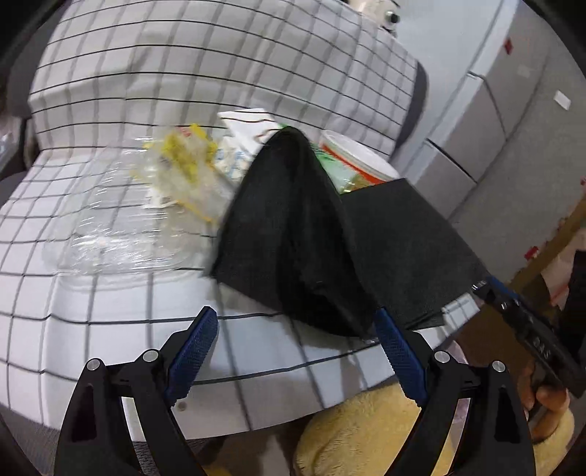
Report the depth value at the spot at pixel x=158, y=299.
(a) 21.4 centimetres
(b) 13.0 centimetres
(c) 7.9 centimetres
b
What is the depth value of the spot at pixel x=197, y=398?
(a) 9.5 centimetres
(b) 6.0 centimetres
a
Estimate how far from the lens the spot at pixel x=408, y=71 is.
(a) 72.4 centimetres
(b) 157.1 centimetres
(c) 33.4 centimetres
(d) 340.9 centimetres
c
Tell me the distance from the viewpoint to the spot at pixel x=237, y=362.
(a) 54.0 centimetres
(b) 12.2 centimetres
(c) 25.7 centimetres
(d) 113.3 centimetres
b
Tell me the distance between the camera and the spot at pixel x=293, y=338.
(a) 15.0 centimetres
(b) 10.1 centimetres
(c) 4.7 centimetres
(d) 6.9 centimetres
a
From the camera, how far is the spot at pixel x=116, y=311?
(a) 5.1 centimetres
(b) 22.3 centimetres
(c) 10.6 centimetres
c
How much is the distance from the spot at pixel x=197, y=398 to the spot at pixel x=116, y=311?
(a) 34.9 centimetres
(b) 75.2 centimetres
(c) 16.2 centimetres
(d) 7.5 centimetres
d
